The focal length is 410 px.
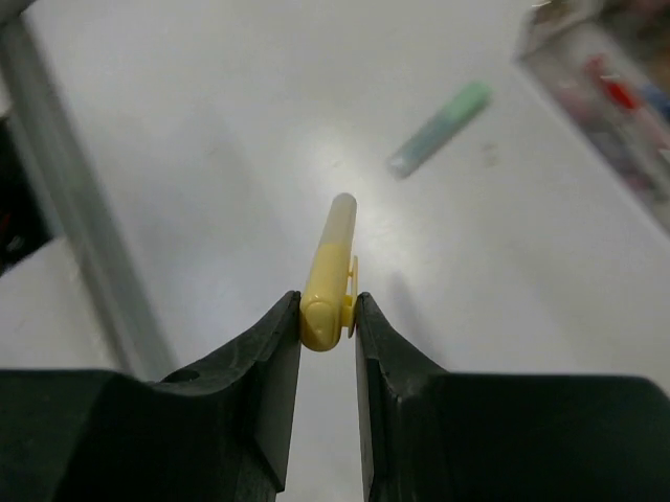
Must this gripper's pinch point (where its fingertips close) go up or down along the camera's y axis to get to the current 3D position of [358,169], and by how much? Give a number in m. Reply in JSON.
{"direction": "up", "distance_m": 0.100}

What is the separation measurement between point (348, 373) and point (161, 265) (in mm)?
240

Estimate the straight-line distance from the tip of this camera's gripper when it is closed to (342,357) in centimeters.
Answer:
26.2

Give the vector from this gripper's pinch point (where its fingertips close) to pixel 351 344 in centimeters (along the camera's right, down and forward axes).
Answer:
(1.3, 7.4, 24.8)

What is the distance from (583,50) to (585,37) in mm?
15

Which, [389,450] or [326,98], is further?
[326,98]

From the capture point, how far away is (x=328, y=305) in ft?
0.43

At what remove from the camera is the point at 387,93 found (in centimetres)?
43.7

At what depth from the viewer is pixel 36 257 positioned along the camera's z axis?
0.49 m

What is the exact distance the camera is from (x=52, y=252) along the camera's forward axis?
485mm

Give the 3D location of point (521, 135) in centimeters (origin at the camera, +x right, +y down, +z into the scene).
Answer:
(17.4, -11.0, 40.0)

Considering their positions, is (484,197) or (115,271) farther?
(115,271)

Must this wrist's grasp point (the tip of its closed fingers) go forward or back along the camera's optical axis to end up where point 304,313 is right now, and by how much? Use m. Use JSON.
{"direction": "back", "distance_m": 0.018}

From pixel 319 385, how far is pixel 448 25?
0.40 metres

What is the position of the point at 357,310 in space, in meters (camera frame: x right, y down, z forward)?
(0.004, 0.020, 0.132)

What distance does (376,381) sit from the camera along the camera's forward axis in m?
0.07

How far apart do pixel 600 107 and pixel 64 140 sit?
2.025ft

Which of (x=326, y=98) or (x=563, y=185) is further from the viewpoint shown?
(x=326, y=98)

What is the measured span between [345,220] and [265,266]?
24.9 centimetres

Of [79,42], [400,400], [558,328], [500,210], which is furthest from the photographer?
[79,42]

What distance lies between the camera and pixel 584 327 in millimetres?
358

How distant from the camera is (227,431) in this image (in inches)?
2.34

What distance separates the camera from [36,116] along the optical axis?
54.0 cm

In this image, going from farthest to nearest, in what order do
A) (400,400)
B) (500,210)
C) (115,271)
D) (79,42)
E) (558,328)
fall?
(79,42) > (115,271) > (500,210) > (558,328) > (400,400)

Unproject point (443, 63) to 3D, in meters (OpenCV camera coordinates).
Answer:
(0.104, -0.195, 0.430)

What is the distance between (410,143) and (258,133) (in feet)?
0.56

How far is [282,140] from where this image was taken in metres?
0.45
